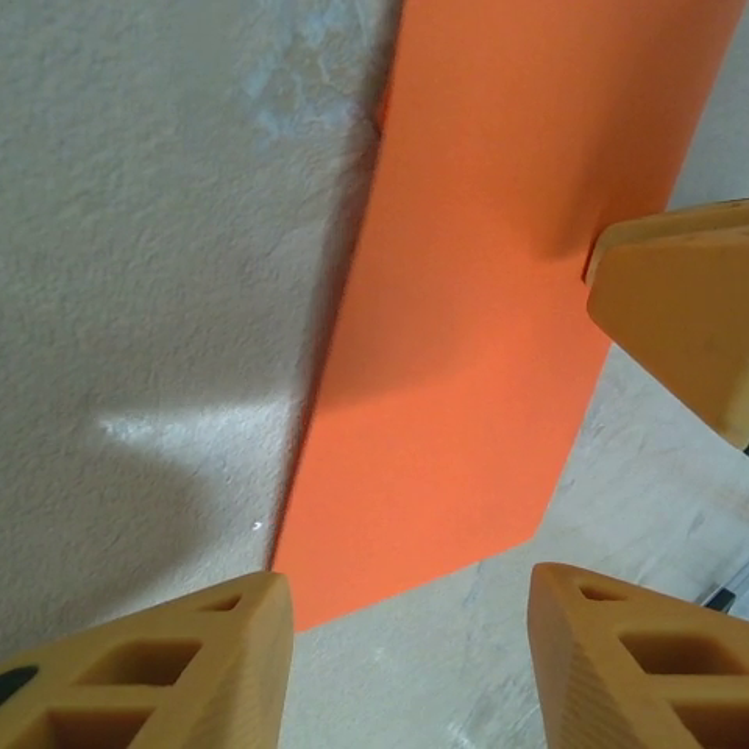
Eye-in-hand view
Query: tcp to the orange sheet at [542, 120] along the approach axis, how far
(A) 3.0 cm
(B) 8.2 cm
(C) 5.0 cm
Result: C
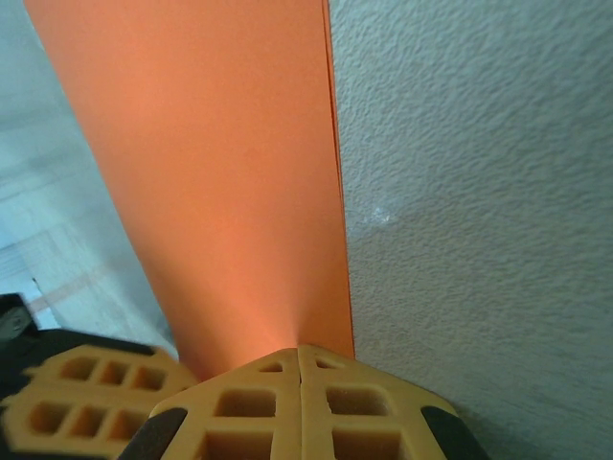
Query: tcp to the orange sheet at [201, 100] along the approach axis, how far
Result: 0.6 cm
